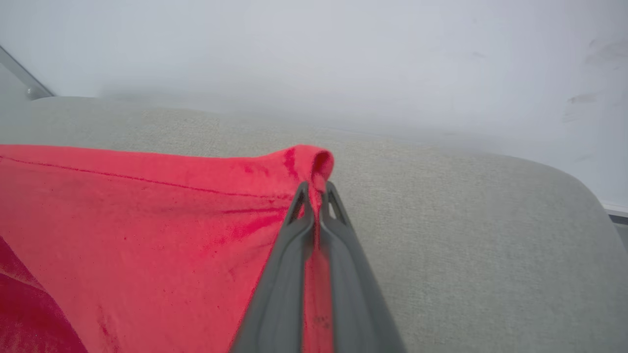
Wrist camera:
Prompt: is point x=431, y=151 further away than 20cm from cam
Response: Yes.

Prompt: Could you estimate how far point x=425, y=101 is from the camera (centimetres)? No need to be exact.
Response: Estimated at 47cm.

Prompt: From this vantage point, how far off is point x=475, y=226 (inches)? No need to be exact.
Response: Looks like 11in.

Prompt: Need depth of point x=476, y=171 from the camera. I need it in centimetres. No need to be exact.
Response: Around 33cm.

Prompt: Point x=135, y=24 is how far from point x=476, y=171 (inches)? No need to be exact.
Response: Roughly 27in in a straight line.

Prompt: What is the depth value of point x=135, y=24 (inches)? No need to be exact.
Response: I'd estimate 19in.

